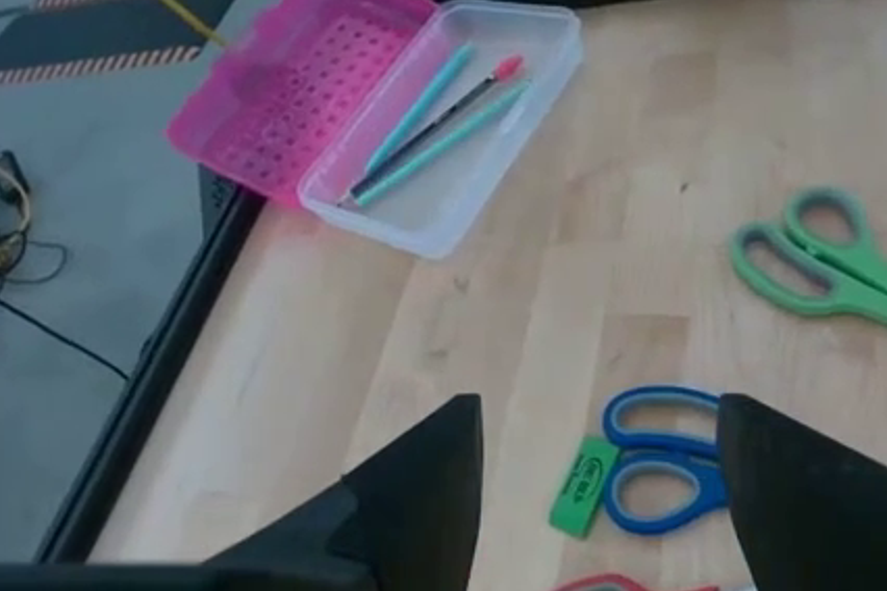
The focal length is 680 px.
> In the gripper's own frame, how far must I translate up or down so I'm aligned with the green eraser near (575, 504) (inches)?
down by 5.8
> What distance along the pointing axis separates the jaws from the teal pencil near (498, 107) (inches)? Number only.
16.8
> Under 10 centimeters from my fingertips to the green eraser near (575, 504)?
nope
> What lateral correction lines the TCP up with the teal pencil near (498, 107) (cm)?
left by 4.4
